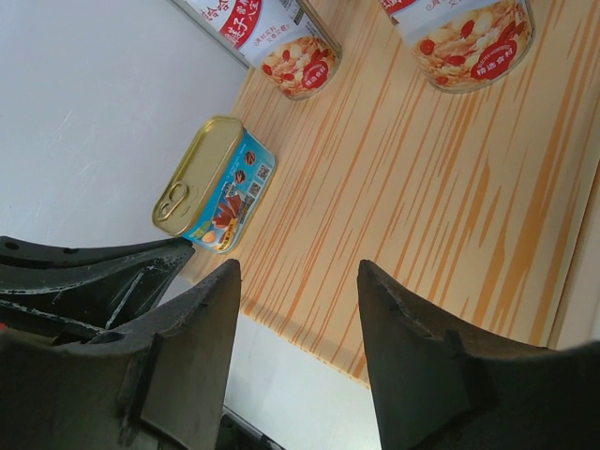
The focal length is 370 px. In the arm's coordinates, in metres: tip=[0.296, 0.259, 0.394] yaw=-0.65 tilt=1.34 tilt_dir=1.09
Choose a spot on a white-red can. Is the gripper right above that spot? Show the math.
White-red can: pixel (279, 35)
Spot straight below the gripper: (376, 294)
Gap right in the picture ≈ -0.039 m
Gap up in the picture ≈ 0.185 m
Picture right, in the arm's axes = (cos(yaw), sin(yaw)) = (cos(-0.65), sin(-0.65)) = (0.796, -0.605)
Picture up, in the arm's axes = (-sin(yaw), cos(yaw)) = (0.605, 0.796)
Move = gap right · picture right + gap up · picture up = -0.039 · (0.796, -0.605) + 0.185 · (0.605, 0.796) = (0.081, 0.171) m
Target = tip + move = (0.296, 0.259) + (0.081, 0.171) = (0.377, 0.430) m
Distance to move = √(0.081² + 0.171²) = 0.189 m
Lined up (within 0.02 m)? 0.189 ≥ 0.02, so no
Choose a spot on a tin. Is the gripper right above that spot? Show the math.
Tin: pixel (209, 201)
Spot straight below the gripper: (376, 294)
Gap right in the picture ≈ -0.107 m
Gap up in the picture ≈ 0.075 m
Picture right, in the arm's axes = (cos(yaw), sin(yaw)) = (cos(-0.65), sin(-0.65)) = (0.796, -0.605)
Picture up, in the arm's axes = (-sin(yaw), cos(yaw)) = (0.605, 0.796)
Move = gap right · picture right + gap up · picture up = -0.107 · (0.796, -0.605) + 0.075 · (0.605, 0.796) = (-0.040, 0.124) m
Target = tip + move = (0.296, 0.259) + (-0.040, 0.124) = (0.256, 0.383) m
Distance to move = √((-0.040)² + 0.124²) = 0.130 m
Lined up (within 0.02 m)? 0.130 ≥ 0.02, so no
